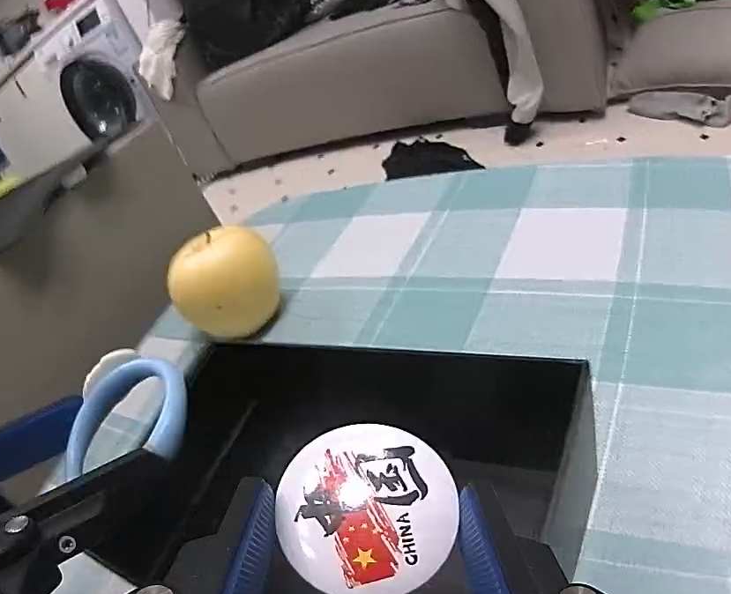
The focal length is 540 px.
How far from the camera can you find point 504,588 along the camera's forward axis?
75 mm

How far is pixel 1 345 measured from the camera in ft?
1.194

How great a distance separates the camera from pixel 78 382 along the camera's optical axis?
0.420 meters

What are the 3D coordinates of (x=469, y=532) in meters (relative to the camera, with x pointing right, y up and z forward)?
(0.021, -0.046, 0.099)

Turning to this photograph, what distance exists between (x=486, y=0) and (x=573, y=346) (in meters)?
0.985

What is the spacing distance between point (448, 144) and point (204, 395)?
1.142 m

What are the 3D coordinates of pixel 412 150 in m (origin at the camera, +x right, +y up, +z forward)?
(0.116, 0.370, 1.329)

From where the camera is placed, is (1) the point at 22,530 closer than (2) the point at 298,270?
Yes

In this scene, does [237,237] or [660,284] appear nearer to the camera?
[660,284]

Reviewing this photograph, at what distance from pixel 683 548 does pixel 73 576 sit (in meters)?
0.316

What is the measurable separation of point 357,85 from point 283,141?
0.333 meters

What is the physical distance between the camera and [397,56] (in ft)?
4.024

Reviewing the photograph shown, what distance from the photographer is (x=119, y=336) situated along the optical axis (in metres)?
0.455

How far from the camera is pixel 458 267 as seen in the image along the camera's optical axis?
0.340 metres

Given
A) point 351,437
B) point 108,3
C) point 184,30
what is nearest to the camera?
point 351,437

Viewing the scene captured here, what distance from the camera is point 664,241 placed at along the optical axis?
0.288 metres

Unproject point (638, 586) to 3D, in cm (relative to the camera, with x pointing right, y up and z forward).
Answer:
(9.9, -10.2, 15.7)

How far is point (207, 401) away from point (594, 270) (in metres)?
0.220

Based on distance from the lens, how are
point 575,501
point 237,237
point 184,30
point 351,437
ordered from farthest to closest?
point 184,30
point 237,237
point 575,501
point 351,437

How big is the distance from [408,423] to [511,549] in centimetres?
14.2

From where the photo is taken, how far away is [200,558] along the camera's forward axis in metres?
0.083

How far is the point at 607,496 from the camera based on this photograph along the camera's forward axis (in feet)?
0.624
